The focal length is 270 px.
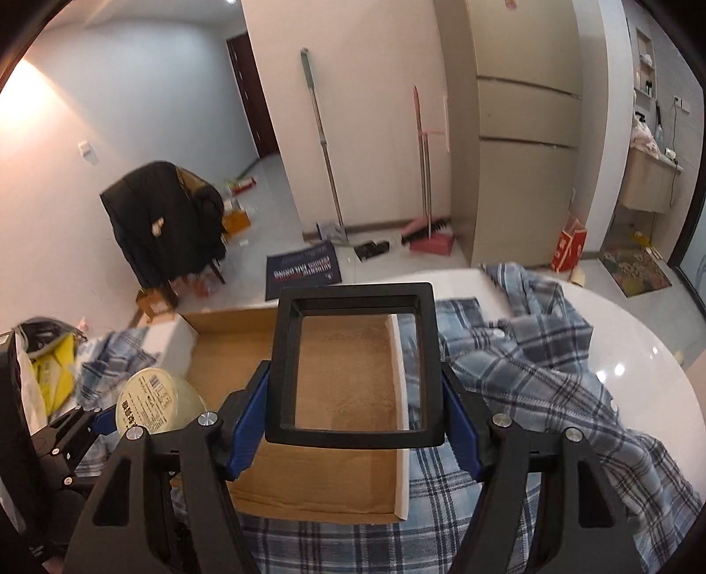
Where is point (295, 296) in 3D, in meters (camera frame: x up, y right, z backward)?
(-0.001, -0.024, -0.117)

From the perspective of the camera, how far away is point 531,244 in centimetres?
114.3

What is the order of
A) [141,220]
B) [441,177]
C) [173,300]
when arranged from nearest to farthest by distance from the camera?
[141,220], [441,177], [173,300]

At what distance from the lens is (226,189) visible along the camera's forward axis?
2.672m

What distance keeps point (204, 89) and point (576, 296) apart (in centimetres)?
366.2

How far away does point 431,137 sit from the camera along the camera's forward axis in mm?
1222

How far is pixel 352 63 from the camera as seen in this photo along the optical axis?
0.972 meters

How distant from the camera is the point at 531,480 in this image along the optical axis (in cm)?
14.2

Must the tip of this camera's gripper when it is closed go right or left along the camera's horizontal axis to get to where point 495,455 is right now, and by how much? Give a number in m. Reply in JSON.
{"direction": "right", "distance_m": 0.040}

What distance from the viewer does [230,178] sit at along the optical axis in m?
2.946

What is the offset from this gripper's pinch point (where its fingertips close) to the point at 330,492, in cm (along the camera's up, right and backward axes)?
(-11.6, -1.8, -4.0)

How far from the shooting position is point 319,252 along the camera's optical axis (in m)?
1.625

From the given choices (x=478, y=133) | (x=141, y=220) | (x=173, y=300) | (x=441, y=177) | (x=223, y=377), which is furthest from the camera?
(x=173, y=300)

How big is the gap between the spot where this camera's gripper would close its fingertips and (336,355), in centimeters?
12.6

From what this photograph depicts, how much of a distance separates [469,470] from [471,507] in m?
0.145

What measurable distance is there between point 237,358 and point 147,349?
0.172 meters

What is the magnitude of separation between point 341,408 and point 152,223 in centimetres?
137.7

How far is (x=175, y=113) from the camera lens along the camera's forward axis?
1780 millimetres

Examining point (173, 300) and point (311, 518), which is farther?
point (173, 300)

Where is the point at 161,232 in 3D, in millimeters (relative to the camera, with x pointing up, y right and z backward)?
(311, -940, -1075)

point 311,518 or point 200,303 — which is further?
point 200,303

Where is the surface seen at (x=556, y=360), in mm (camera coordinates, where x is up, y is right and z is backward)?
(-59, 184, -188)

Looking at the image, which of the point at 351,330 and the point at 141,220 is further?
the point at 141,220

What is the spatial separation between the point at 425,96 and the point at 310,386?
1.429 meters

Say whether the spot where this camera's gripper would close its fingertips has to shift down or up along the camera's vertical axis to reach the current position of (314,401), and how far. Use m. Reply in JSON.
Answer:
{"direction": "down", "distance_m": 0.057}

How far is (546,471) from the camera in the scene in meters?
0.054

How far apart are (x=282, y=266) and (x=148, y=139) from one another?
1.732 m
